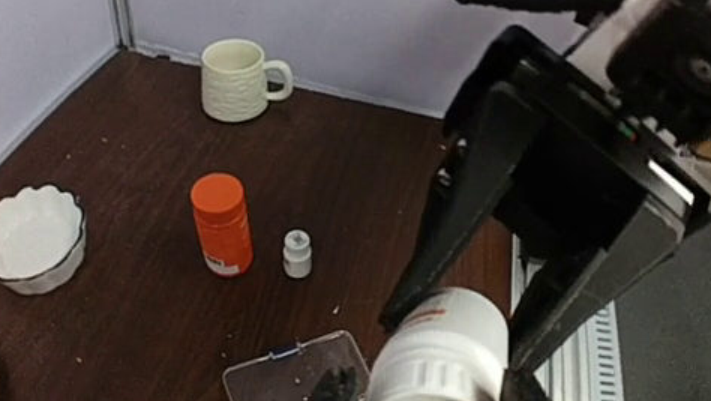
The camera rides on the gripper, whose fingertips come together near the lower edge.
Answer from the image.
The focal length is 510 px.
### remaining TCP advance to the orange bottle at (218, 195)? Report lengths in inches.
12.5 inches

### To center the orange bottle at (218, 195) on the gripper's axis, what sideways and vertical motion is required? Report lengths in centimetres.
left 19.8 centimetres and down 15.2 centimetres

